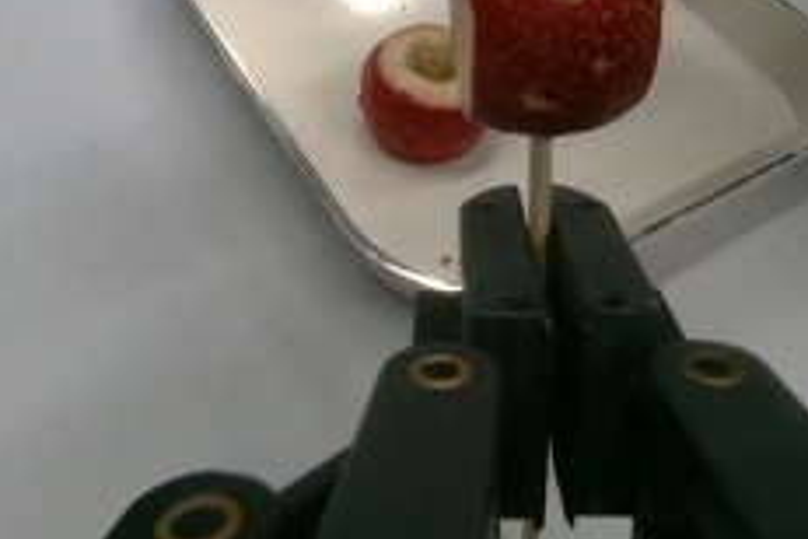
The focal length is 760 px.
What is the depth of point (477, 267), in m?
0.081
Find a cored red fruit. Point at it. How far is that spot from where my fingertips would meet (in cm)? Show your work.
Where the fingertips would meet: pixel (513, 257), depth ≈ 11.4 cm
Cored red fruit: pixel (424, 131), depth ≈ 16.2 cm
Forward = object depth - fingertip depth = 16.2 - 11.4 = 4.8 cm
Right of the fingertips ≈ -1.5 cm
Down from the fingertips ≈ -2.4 cm
Distance = √(forward² + right² + down²) = √(4.8² + (-1.5)² + (-2.4)²) = 5.6 cm
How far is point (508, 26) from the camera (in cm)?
6.6
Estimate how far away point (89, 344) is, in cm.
13.6
